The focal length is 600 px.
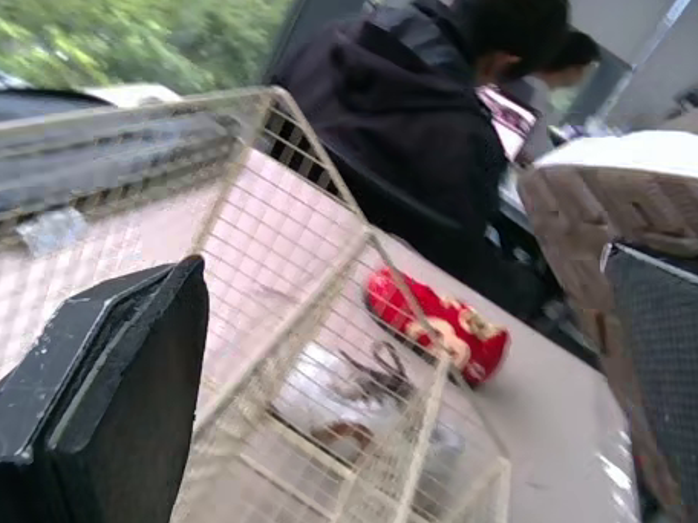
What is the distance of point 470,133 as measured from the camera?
0.919 m

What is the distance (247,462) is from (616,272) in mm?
332

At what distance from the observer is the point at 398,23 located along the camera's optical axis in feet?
3.169

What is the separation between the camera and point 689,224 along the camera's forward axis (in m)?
0.100

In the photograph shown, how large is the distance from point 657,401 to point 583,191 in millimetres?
43

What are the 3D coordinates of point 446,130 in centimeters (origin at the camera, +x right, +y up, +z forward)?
(15.0, 20.1, 92.0)

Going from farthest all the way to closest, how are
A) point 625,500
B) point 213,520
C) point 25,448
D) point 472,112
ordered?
point 472,112
point 625,500
point 213,520
point 25,448

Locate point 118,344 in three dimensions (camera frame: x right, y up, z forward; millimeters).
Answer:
(-27, -10, 70)

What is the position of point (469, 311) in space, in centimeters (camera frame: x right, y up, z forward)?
(12.3, -5.0, 61.7)

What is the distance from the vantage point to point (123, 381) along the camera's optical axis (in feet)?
0.217

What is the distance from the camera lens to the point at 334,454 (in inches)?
16.47

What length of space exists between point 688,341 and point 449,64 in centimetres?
93.4

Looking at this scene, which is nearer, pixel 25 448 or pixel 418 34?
pixel 25 448

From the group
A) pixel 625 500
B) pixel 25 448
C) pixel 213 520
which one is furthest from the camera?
pixel 625 500

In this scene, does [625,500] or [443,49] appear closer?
[625,500]

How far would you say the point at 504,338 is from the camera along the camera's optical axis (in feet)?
2.012

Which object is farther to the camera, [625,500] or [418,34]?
[418,34]

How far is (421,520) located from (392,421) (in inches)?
2.76

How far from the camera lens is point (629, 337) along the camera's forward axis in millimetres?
95

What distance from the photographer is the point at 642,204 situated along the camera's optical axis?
4.15 inches

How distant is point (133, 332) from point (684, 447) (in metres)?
0.073

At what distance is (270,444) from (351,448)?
0.187ft

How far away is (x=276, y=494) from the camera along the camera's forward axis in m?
0.379
